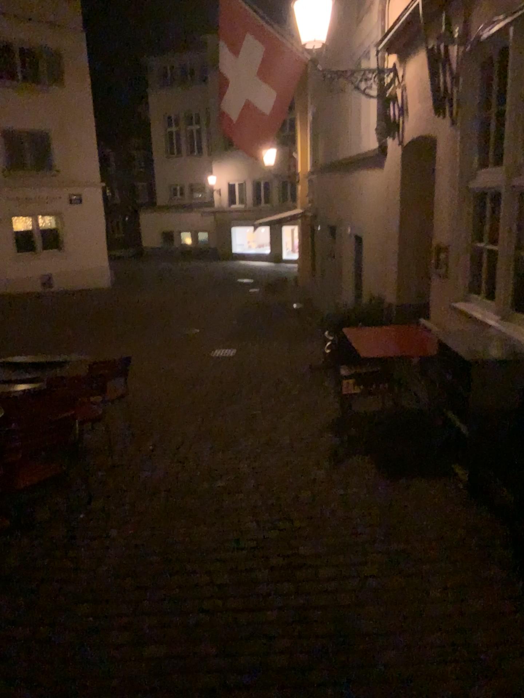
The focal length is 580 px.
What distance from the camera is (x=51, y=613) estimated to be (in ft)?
8.48

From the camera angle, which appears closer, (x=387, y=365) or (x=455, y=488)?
(x=455, y=488)

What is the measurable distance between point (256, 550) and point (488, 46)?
11.9ft

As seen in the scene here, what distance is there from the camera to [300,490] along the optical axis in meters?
3.86

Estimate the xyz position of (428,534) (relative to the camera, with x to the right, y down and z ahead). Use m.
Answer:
(0.91, 1.05, 3.17)

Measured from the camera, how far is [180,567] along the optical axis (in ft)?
9.68

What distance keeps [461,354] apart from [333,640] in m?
2.07

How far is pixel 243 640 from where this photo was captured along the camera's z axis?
7.69 feet

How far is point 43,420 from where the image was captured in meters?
3.38

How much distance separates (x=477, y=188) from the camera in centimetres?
445

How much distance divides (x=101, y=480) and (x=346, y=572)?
2033mm

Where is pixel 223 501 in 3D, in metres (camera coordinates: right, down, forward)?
(-0.24, 1.03, 3.74)

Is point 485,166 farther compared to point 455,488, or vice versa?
point 485,166

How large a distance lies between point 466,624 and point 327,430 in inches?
103

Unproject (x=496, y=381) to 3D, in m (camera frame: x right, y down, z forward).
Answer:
(1.41, 0.24, 3.48)

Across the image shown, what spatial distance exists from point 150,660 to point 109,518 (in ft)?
4.54

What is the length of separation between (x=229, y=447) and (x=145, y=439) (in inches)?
29.4

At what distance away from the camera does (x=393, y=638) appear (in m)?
2.32

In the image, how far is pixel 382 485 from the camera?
3.88m

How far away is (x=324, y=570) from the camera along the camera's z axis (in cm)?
287
